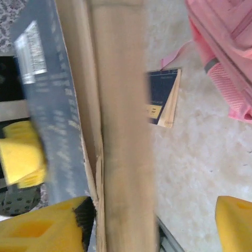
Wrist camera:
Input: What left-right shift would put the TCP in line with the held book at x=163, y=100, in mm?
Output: 26 millimetres right.
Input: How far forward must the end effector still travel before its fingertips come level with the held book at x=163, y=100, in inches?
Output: 14.9 inches.
